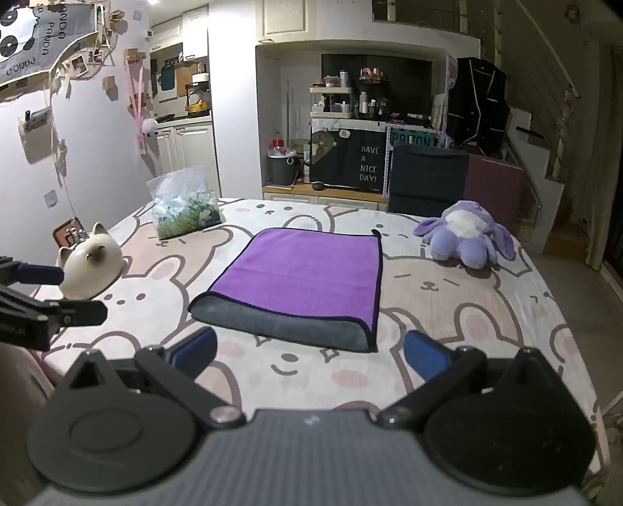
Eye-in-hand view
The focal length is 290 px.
> Depth reading at the spot at pixel 210,68 (feet)? Return JSON.
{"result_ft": 6.3}
> How far into the scene is the spot at pixel 234,38, counting from the camera (feet)? Return JSON.
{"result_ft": 5.6}
> From this vantage point, how far off is the spot at pixel 361,139 (feet)? Return JSON.
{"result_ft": 6.9}
> Say the depth of the spot at pixel 88,216. Use feet. Return JSON.
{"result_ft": 3.0}
> The spot at pixel 73,179 is less than 1 foot from camera, true? Return JSON.
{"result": false}
> what depth is the spot at pixel 226,134 at
Use feet. Return JSON.
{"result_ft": 7.3}
> Less than 3 feet from the camera: is that where the spot at pixel 355,368 is? Return JSON.
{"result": true}
> What distance is there between the spot at pixel 210,68 and the spot at pixel 226,134 (feet)? Return JSON.
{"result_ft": 2.1}
